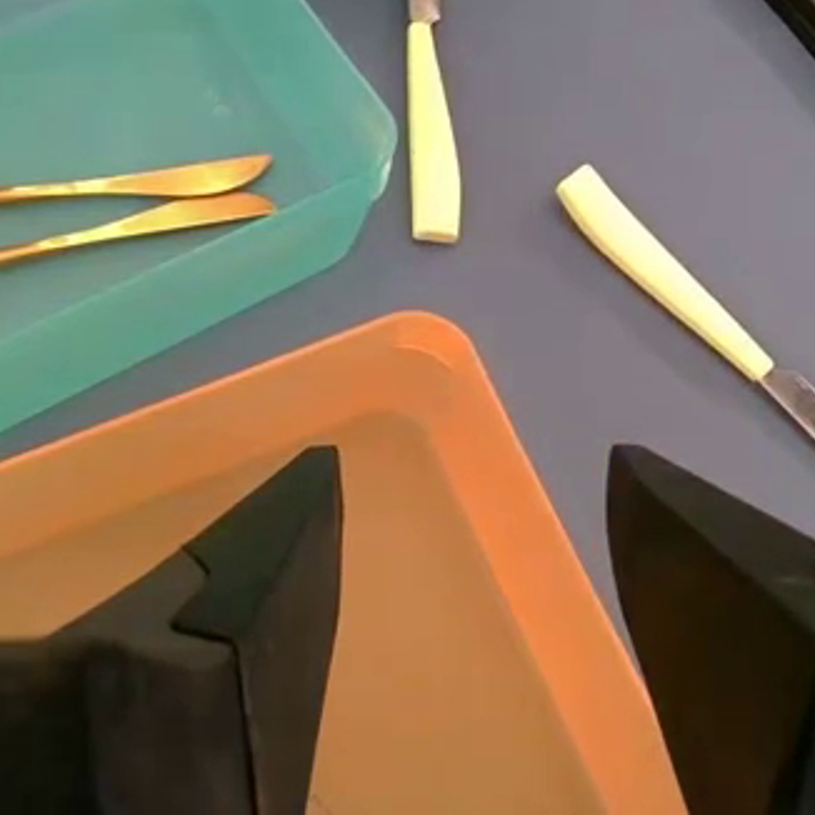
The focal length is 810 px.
[INFO] offset from gripper axis to the yellow-handled utensil at pixel column 188, row 213: Left by 3.6 in and up by 0.0 in.
[INFO] end effector tip to the silver knife at pixel column 601, row 213 distance: 9.6 in.
[INFO] the yellow-handled utensil at pixel column 188, row 213 offset from fingertips along pointing direction: 8.7 in.
